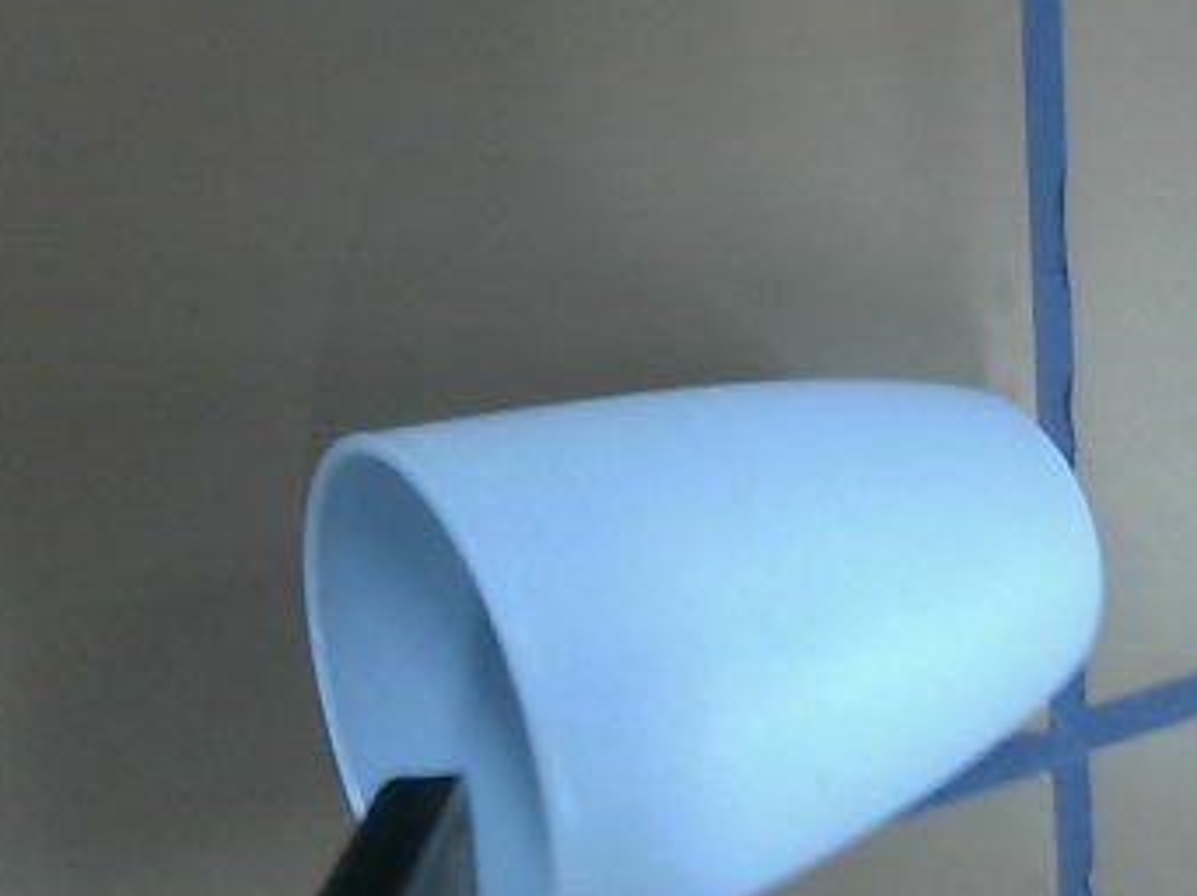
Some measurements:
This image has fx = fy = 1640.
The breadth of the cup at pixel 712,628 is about 0.07 metres.
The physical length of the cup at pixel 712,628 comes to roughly 0.12 metres.
